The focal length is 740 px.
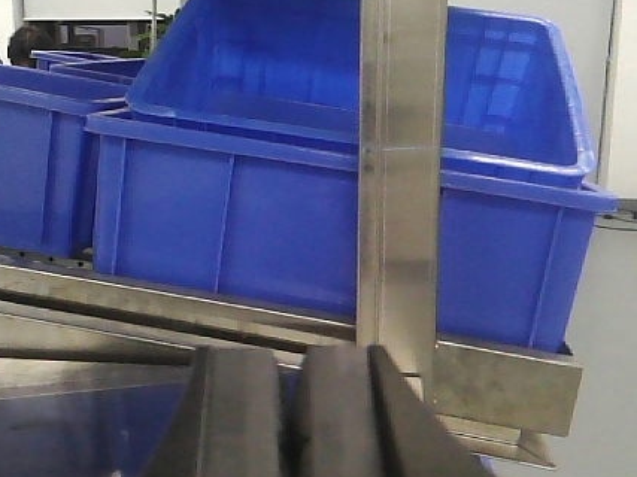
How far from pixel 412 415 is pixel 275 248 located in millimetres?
574

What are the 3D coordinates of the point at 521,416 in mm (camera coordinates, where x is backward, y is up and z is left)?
(-656, -153, -174)

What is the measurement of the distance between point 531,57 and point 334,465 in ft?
2.755

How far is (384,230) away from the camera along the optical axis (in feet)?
1.937

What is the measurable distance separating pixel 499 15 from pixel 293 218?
38.0 cm

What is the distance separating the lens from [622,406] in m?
2.283

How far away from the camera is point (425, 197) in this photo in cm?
57.7

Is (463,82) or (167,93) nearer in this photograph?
(167,93)

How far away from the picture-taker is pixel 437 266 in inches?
23.28

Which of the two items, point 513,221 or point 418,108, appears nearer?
point 418,108

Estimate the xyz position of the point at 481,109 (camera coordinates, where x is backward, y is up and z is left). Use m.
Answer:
(-0.917, 0.160, -0.201)

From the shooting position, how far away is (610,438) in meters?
2.106

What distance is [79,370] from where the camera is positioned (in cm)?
60.4

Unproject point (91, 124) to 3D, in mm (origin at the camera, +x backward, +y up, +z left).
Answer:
(-655, 103, 204)

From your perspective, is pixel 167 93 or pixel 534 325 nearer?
pixel 534 325

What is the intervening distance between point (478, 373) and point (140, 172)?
0.347 m

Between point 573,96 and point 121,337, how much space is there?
481 mm

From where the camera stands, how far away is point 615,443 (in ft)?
6.826

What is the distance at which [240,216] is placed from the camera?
664 mm

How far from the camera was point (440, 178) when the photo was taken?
0.619 m

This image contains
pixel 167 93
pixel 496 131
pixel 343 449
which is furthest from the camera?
pixel 496 131

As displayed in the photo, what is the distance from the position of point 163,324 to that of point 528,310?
323 mm

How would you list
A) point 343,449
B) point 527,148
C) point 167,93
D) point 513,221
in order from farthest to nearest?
point 527,148
point 167,93
point 513,221
point 343,449
